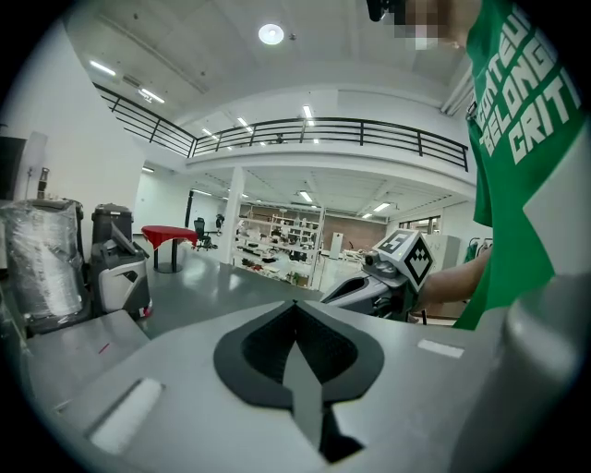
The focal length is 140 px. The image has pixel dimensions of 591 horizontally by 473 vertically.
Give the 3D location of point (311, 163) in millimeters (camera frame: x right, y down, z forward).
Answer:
(319, -1402, 2496)

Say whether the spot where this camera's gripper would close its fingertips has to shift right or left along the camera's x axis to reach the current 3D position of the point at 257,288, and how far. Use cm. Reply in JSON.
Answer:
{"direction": "left", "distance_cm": 66.5}

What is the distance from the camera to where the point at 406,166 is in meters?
2.01

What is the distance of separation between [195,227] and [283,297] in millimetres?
4470

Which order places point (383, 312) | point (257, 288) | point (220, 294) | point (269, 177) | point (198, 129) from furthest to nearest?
point (198, 129)
point (269, 177)
point (257, 288)
point (220, 294)
point (383, 312)

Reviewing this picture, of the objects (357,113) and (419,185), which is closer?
(419,185)

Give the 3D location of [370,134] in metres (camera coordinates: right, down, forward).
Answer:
(1.600, -2.170, 2.347)

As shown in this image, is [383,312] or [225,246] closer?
[383,312]

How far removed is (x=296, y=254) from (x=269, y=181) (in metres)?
2.74

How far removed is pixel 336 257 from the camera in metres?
7.45

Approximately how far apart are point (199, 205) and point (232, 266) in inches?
236.27

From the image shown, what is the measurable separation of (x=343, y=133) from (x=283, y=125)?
151.2cm

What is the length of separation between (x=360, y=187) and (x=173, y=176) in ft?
21.75

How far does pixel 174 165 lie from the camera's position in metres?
3.23

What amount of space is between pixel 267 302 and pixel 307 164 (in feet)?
8.28

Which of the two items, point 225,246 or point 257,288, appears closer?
point 257,288

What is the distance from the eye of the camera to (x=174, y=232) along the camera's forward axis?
1898 mm

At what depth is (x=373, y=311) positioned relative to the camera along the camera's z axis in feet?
0.57

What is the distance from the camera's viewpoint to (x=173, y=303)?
50.61 inches

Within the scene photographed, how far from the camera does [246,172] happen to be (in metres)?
3.18

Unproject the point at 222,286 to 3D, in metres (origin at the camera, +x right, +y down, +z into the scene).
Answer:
(-1.196, 0.823, 2.069)

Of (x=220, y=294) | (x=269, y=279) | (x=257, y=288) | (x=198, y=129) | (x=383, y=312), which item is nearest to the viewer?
(x=383, y=312)

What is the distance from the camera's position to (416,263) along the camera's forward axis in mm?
161

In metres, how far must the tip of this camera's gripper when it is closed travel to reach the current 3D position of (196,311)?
1.87

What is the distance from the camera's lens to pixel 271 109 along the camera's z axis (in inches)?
175.11

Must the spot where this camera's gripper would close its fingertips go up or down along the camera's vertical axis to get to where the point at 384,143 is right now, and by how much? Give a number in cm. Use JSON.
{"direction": "up", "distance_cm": 199.0}

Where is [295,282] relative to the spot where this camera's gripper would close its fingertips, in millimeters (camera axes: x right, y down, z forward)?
(12, 937, 2841)
